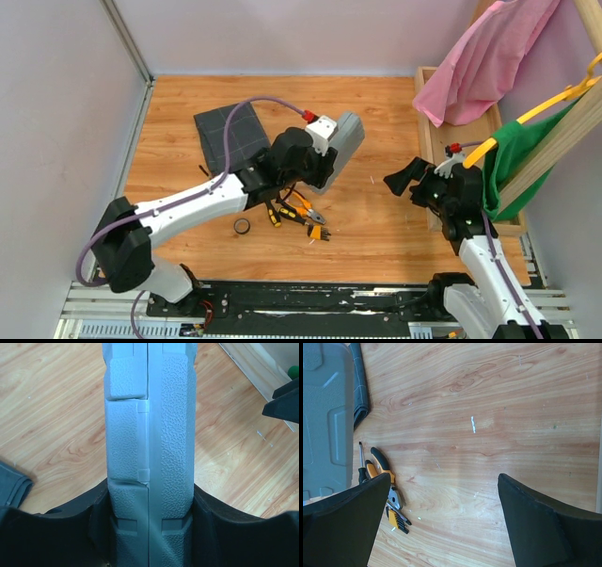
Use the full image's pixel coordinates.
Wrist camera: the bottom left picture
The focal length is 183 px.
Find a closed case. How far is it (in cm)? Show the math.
Pixel: (149, 431)
Opposite edges: (106, 455), (194, 455)
Span in pixels = 194 - 106 = 88 px
Real span ≈ 4.4 cm
Depth = focal length · real span / span in pixels = 183 · 4.4 / 88 = 9.2 cm
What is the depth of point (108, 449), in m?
0.091
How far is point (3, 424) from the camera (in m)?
0.324
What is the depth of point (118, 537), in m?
0.094
